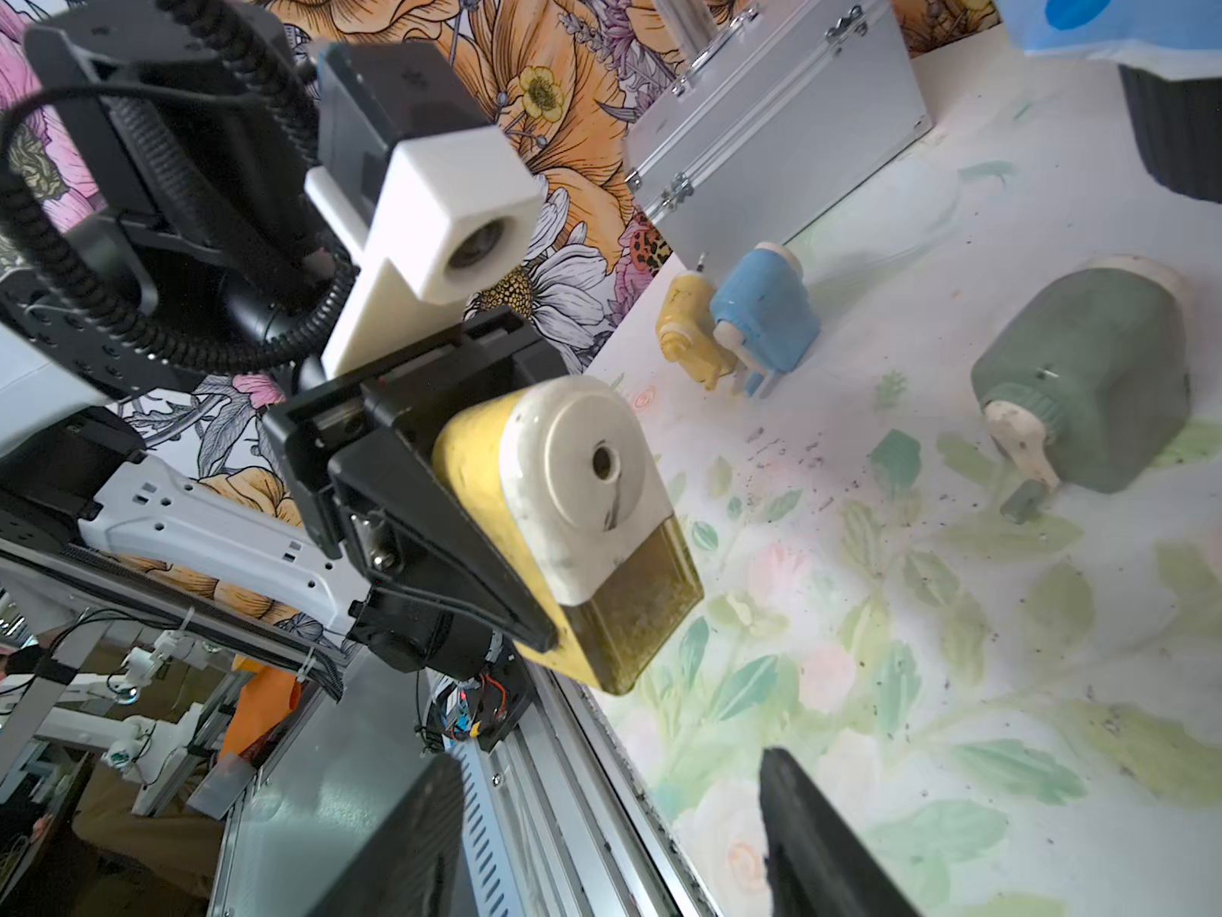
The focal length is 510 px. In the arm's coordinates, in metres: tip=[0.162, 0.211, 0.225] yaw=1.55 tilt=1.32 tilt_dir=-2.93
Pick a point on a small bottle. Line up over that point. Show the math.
Small bottle: pixel (1081, 383)
Going straight down, the gripper lands at: (961, 910)
Offset right in the image ≈ 0.131 m
Offset up in the image ≈ 0.149 m
Image right, in the arm's axes = (cos(yaw), sin(yaw)) = (cos(1.55), sin(1.55)) = (0.021, 1.000)
Image up, in the arm's axes = (-sin(yaw), cos(yaw)) = (-1.000, 0.021)
Move = offset right * image right + offset up * image up = 0.131 * (0.021, 1.000) + 0.149 * (-1.000, 0.021) = (-0.146, 0.134) m
New position = tip + move = (0.162, 0.211) + (-0.146, 0.134) = (0.016, 0.345) m
Distance to move = sqrt((-0.146)^2 + 0.134^2) = 0.198 m
Lined up before moving (within 0.02 m)? 0.198 >= 0.02, so no
